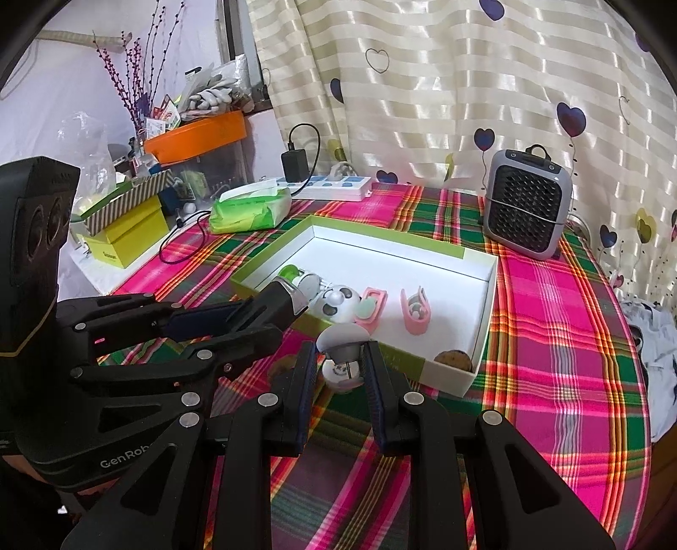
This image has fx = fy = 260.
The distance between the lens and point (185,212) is 21 in.
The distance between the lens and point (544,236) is 10 in.
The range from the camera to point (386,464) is 5 in.
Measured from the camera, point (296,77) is 16 in away.
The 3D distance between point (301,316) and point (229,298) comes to 5 in.
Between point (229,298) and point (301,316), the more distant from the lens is point (229,298).
